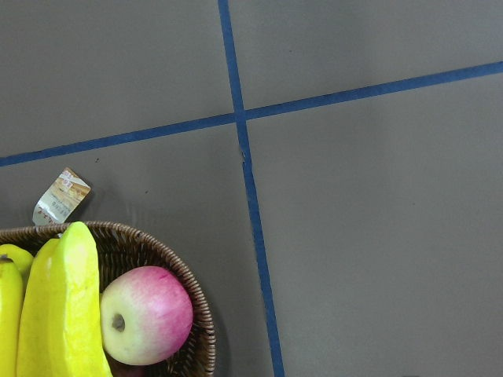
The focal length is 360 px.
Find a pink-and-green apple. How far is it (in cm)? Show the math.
Pixel: (145, 313)
Edges: (102, 322), (193, 309)
Apparent span = sqrt((193 - 102)**2 + (322 - 309)**2) = 92 px
Physical span ~ 7.4 cm
Depth = focal length * physical span / apparent span = 360 * 7.4 / 92 = 29.0 cm
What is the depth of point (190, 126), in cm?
37.2
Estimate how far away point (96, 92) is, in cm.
38.8
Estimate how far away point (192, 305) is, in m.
0.325
